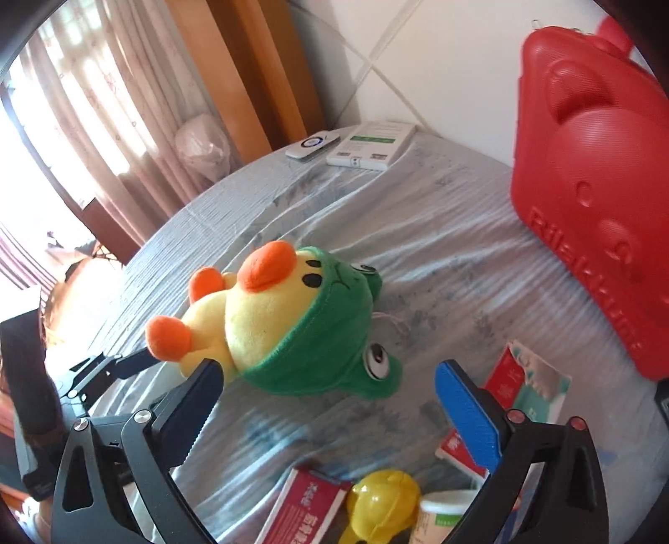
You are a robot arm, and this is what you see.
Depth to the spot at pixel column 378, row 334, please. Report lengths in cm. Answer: Maybe 20.9 cm.
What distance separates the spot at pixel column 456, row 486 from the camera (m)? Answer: Approximately 0.126 m.
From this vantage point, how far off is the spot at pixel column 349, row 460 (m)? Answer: Around 0.157 m.
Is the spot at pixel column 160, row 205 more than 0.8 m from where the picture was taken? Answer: Yes
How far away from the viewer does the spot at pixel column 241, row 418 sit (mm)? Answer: 191 mm from the camera.
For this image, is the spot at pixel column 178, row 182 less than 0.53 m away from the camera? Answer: No
